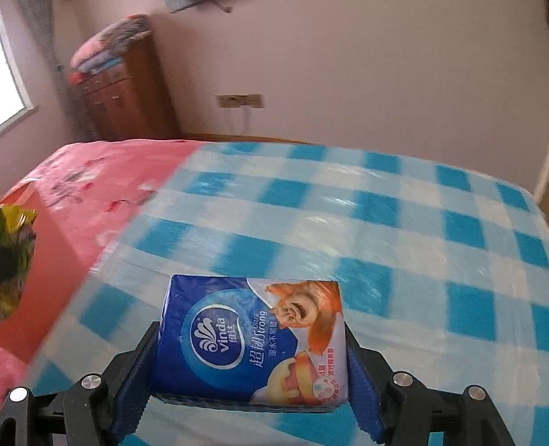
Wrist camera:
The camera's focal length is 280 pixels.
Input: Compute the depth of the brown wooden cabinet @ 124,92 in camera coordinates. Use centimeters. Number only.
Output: 164.2
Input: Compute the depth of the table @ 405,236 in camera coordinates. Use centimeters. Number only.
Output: 27.2
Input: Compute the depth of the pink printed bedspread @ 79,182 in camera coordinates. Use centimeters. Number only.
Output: 77.8
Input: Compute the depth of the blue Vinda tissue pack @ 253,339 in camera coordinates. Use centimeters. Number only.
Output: 9.2
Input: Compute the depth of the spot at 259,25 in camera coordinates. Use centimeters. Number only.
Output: 122.5
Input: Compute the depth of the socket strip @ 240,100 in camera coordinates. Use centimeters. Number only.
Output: 165.1
